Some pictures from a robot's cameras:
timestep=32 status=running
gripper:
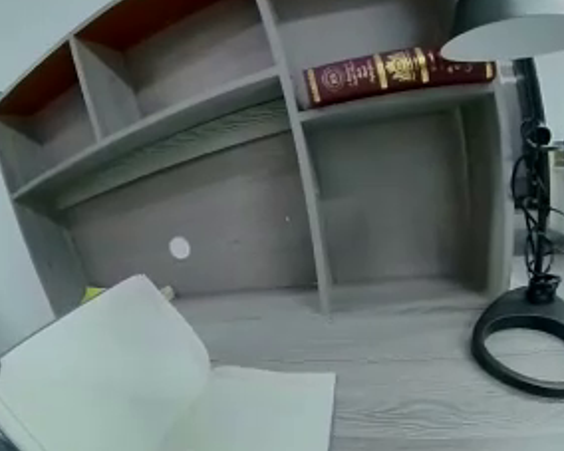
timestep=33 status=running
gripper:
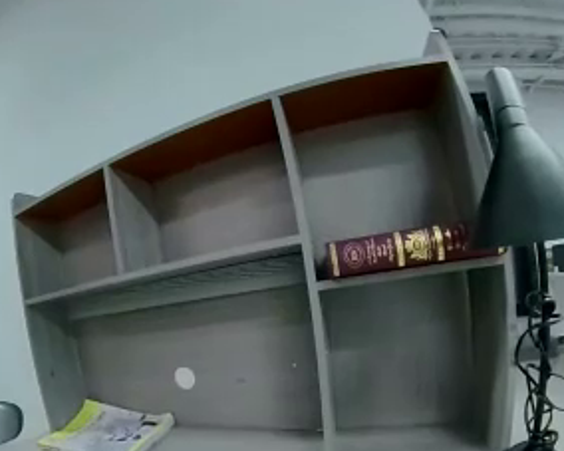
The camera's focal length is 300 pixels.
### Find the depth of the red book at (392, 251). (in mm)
368

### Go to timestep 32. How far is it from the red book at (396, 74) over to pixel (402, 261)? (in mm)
315

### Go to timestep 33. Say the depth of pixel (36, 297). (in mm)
493

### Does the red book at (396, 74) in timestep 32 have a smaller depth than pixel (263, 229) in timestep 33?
yes

